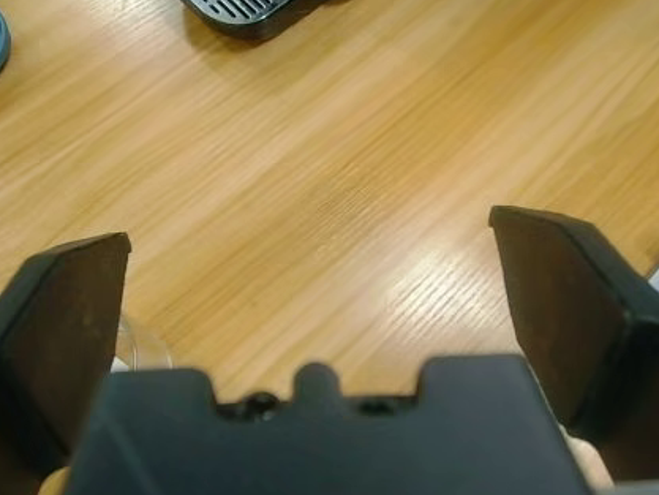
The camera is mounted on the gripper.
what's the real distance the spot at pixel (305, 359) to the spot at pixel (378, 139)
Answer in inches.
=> 5.9
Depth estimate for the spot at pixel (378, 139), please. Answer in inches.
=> 12.4
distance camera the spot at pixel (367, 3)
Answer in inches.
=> 13.7
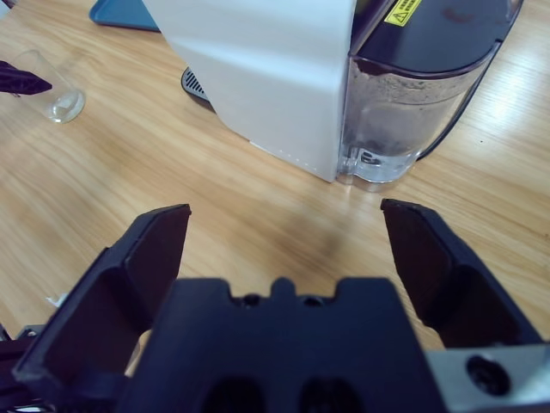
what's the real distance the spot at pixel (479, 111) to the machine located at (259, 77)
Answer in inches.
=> 10.9
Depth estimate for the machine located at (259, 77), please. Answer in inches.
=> 8.1
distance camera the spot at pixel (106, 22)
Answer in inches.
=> 18.5
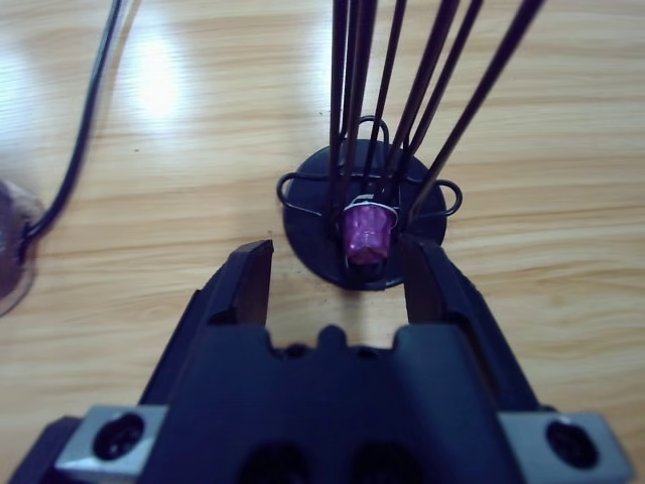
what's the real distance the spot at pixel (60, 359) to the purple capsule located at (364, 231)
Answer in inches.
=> 7.7
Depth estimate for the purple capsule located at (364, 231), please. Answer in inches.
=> 6.3
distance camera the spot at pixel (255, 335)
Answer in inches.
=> 2.6
